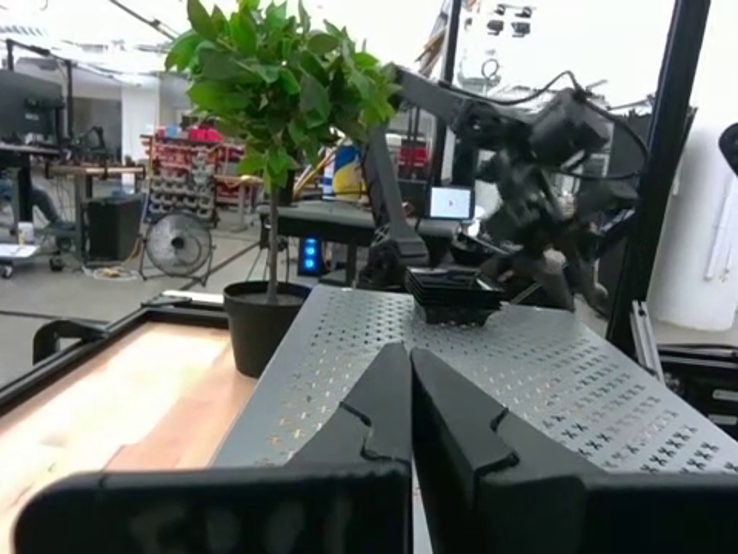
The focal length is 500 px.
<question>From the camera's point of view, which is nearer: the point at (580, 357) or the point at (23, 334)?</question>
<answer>point at (580, 357)</answer>
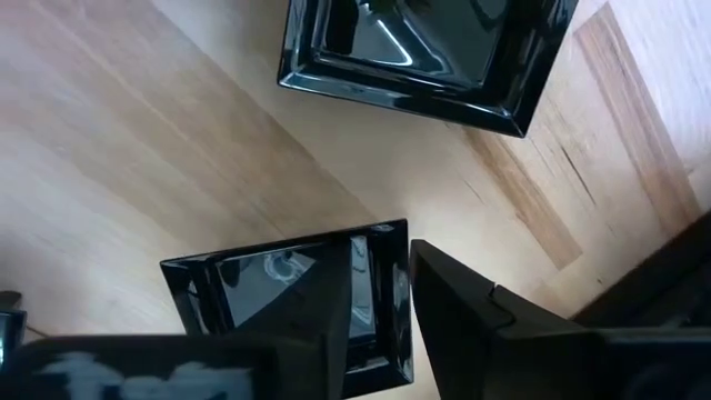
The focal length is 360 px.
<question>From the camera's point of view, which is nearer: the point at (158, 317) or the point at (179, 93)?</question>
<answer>point at (179, 93)</answer>
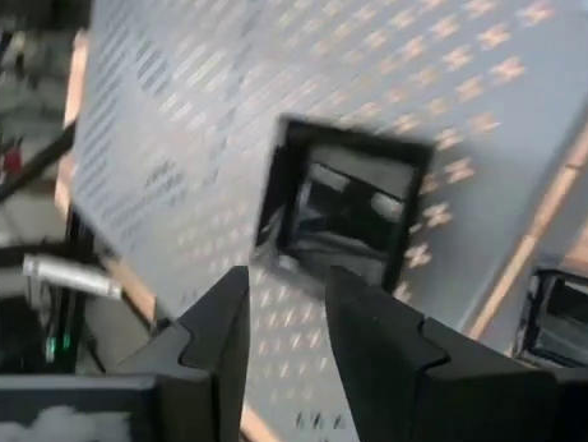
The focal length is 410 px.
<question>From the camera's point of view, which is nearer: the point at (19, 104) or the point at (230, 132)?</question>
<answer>point at (230, 132)</answer>
